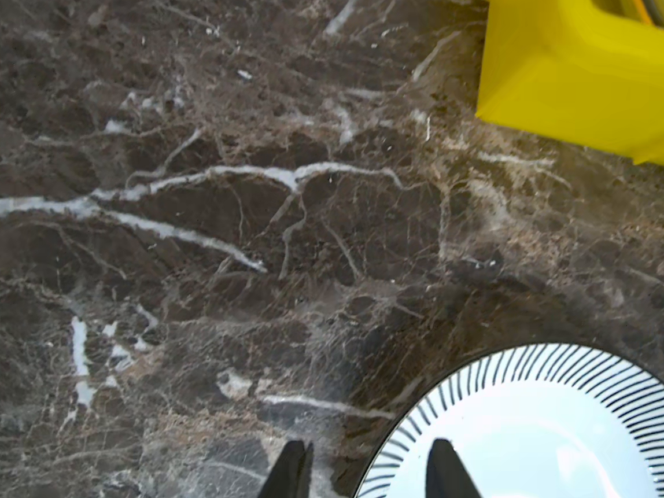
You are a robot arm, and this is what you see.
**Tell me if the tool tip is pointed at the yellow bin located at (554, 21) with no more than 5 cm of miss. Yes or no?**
no

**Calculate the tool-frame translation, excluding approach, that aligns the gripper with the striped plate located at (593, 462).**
right by 12.2 cm / down by 10.2 cm

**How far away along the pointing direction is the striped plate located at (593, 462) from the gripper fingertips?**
7.3 cm

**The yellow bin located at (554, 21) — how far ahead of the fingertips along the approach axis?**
8.6 cm

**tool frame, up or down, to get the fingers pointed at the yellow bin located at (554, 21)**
up

